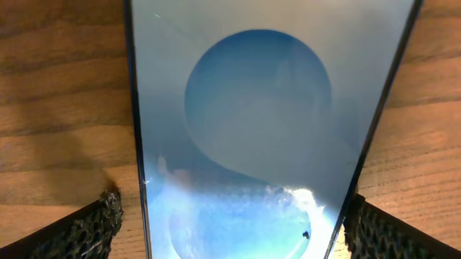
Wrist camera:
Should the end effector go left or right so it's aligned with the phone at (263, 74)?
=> Right
